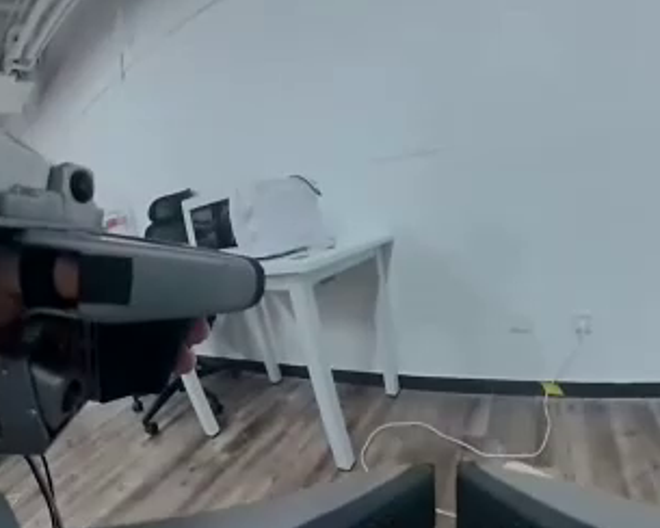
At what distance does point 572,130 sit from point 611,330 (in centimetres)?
84.0

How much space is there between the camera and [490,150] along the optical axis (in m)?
1.166

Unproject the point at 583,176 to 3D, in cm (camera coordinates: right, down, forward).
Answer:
(91.9, -36.8, 98.5)

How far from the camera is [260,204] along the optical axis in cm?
115.7

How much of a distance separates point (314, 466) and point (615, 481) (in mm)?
1126

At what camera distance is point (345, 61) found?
4.674 ft

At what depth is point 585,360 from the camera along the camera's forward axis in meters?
1.075

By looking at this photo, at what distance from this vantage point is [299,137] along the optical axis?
1.621 m

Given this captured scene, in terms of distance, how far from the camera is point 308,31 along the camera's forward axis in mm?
1494

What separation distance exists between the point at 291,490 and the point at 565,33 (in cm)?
201.5

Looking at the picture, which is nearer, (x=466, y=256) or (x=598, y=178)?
(x=598, y=178)

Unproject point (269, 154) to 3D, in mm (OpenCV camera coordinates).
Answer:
(-321, -554, 1737)

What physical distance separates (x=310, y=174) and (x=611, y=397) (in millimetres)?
1771

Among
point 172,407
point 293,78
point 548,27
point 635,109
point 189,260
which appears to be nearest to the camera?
point 189,260

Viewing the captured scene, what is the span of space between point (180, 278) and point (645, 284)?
58.38 inches

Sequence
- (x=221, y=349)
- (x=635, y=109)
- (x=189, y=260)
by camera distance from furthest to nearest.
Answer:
(x=221, y=349) > (x=635, y=109) > (x=189, y=260)

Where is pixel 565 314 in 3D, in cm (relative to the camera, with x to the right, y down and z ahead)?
(95.2, 19.6, 109.9)

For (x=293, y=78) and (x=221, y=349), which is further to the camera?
(x=221, y=349)

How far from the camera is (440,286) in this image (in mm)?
1382

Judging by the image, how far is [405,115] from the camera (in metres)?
1.324

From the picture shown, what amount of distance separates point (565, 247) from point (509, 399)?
0.743 metres

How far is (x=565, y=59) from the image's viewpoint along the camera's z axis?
939mm

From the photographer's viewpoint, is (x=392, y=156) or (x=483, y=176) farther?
(x=392, y=156)
